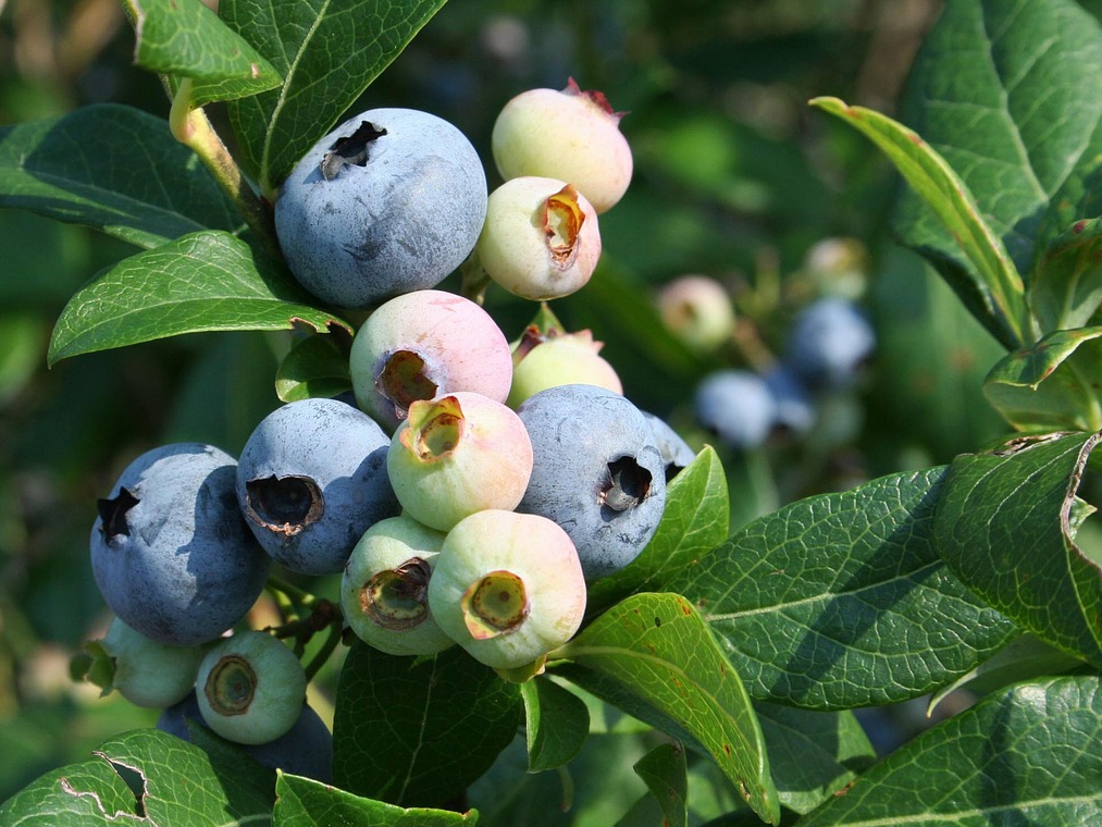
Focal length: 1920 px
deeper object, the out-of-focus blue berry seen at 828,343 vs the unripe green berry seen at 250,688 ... the out-of-focus blue berry
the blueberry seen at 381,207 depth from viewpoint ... 0.14 m
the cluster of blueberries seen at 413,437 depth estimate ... 0.13 m
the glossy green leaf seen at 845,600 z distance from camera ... 0.15 m
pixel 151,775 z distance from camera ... 0.14 m
